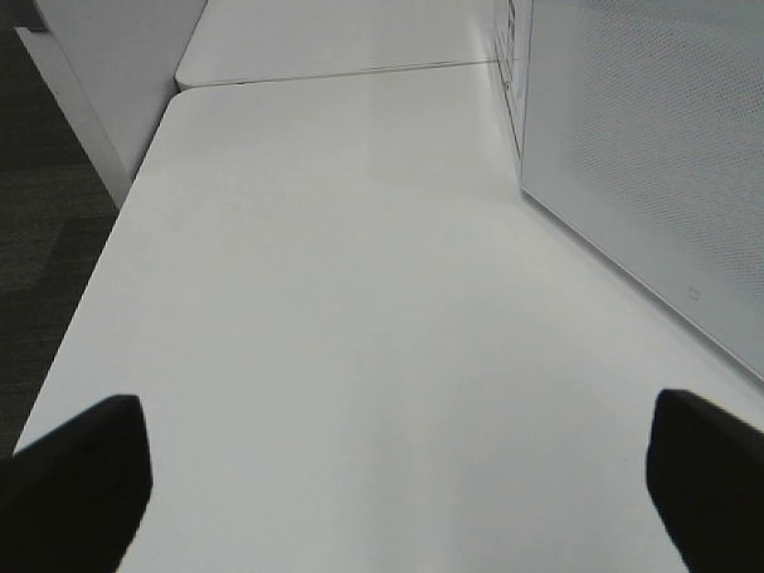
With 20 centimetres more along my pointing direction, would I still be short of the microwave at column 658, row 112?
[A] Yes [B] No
[A]

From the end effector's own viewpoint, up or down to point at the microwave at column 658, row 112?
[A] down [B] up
[B]

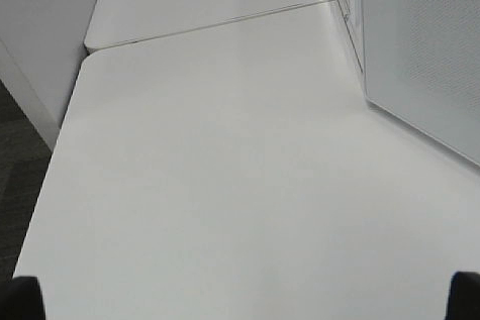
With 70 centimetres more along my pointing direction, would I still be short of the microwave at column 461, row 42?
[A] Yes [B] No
[B]

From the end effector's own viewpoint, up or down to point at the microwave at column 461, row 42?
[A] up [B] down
[A]

